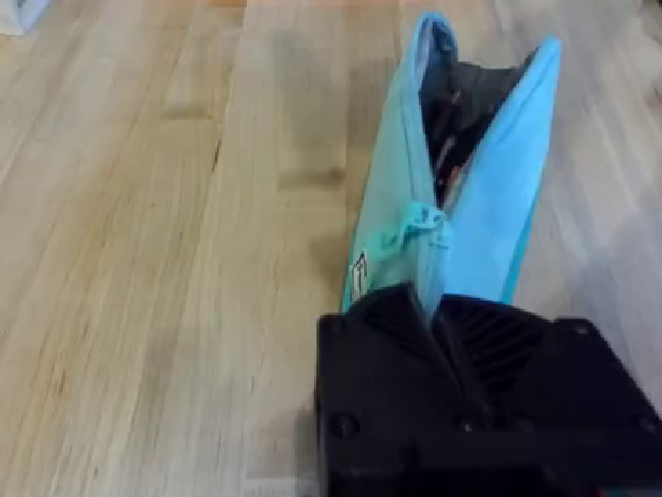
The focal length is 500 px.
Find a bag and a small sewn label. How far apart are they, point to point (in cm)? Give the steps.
Bag: at (490, 160), depth ≈ 21.3 cm
Small sewn label: at (359, 268), depth ≈ 22.1 cm
Offset in the image plane ≈ 7.1 cm
Depth offset = 22.1 − 21.3 = 0.8 cm
Straight-line distance = √(offset in the image plane² + depth offset²) = √(7.1² + 0.8²) = 7.1 cm
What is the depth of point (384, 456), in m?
0.112
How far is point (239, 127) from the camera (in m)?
0.365
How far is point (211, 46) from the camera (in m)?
0.415
